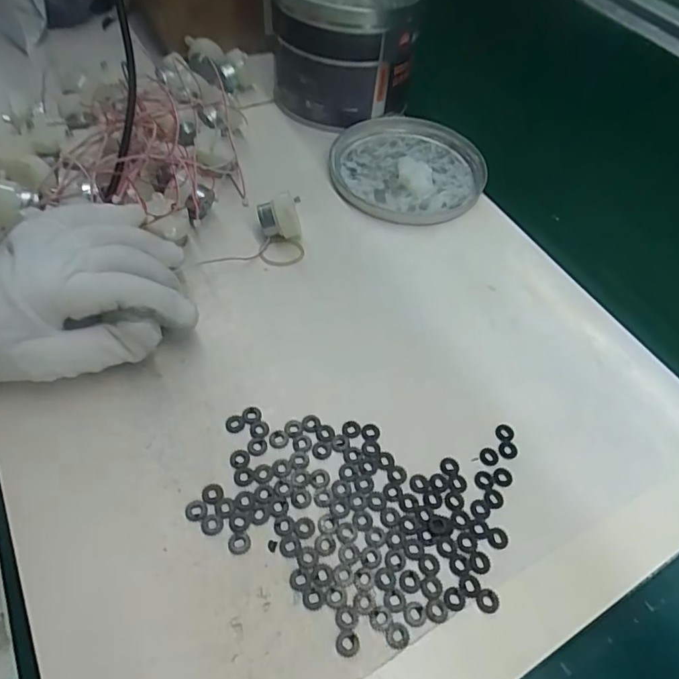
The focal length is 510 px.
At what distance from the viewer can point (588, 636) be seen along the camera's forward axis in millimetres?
238

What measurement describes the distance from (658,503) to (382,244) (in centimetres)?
24.1

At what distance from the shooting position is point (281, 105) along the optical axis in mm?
472

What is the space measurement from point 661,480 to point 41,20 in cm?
64.1

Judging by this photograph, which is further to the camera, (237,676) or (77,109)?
(77,109)

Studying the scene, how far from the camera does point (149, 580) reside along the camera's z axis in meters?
0.238

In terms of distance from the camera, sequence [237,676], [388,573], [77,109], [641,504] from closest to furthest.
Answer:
1. [237,676]
2. [388,573]
3. [641,504]
4. [77,109]

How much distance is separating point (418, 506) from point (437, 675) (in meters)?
0.075

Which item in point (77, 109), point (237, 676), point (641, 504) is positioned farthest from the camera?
point (77, 109)

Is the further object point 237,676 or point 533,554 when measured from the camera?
point 533,554

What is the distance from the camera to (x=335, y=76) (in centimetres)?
42.6

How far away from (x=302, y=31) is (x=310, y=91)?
0.056 metres

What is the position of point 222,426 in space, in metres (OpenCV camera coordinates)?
(-0.066, 0.049, 0.289)

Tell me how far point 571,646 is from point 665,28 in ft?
2.597

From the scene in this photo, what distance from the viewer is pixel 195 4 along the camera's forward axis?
503 millimetres

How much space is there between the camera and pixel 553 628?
239mm

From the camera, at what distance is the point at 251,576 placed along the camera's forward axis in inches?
9.59

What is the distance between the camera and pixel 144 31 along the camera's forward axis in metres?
0.533

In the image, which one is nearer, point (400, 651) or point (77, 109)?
point (400, 651)

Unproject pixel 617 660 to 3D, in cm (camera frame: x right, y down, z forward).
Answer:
(12.9, 14.9, 23.4)

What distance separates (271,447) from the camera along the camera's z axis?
0.929ft

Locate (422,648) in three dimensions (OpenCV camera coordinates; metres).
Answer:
(0.038, 0.140, 0.230)

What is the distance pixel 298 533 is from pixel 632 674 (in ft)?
0.549
